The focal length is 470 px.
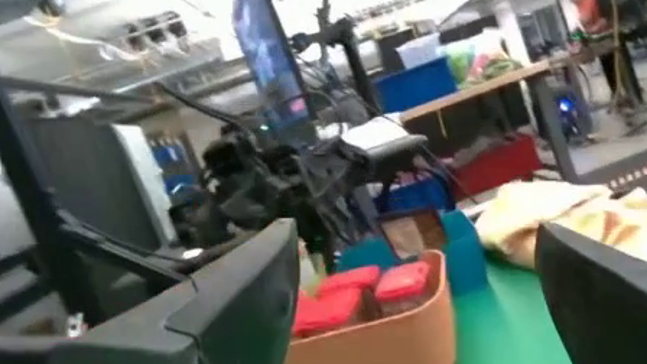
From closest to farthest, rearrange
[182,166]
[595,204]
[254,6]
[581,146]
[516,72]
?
[595,204]
[254,6]
[516,72]
[581,146]
[182,166]

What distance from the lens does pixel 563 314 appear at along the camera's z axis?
8.7 centimetres

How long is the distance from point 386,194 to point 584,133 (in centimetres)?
386.5

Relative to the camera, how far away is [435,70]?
244.2cm

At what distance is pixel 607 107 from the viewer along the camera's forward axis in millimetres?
4631

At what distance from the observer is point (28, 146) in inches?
28.02

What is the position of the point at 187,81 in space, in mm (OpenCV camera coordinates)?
(-1405, -1053, 5000)

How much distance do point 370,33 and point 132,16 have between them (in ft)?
7.588

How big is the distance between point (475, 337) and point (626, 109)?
5023mm

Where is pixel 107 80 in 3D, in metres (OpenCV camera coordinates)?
(-2.042, -0.979, 4.652)

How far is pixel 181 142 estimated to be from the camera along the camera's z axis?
16.599 feet

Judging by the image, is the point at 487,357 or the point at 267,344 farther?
the point at 487,357

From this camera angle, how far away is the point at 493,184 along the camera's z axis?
265.3 cm

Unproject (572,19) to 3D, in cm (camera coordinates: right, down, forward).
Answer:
(245.0, -160.0, 424.4)

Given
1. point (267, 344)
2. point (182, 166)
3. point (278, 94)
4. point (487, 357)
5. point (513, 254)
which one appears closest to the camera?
point (267, 344)

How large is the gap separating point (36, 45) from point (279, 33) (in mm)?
4079

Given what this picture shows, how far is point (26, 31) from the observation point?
13.749 feet

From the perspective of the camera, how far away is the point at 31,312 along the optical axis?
84.6 centimetres

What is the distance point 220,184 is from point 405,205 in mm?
1249

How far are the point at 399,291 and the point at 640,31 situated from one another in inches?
186.71

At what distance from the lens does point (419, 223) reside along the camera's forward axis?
571 mm

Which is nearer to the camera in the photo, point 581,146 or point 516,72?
point 516,72
